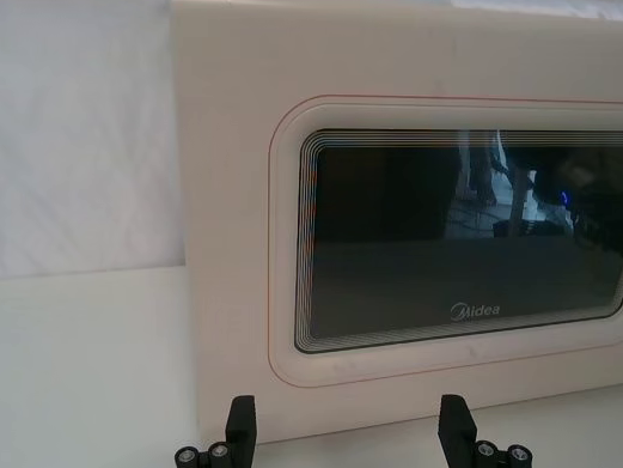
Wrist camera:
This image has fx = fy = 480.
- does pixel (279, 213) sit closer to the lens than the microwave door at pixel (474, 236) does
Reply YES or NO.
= YES.
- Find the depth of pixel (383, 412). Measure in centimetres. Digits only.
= 29.5
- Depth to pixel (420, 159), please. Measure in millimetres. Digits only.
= 235
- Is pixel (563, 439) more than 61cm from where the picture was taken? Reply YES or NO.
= NO.
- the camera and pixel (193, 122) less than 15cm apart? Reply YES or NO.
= NO.
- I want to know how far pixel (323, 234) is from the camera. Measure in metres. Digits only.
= 0.239
